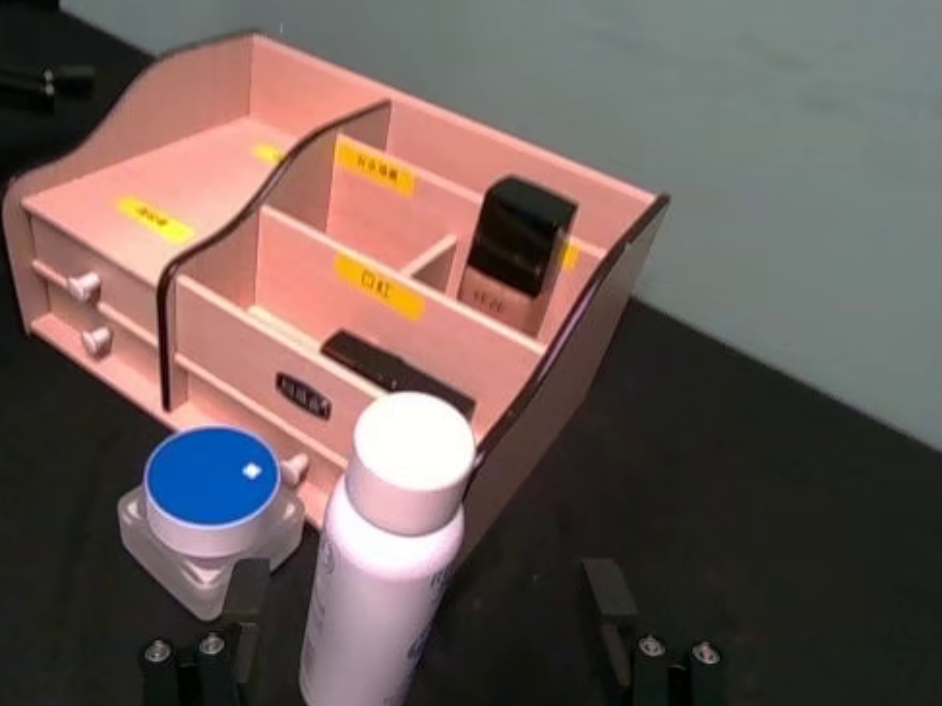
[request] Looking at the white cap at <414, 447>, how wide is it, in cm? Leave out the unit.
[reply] 3.2
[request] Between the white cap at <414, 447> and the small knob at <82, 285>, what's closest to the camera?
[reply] white cap
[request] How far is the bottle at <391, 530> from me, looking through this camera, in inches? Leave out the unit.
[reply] 8.6
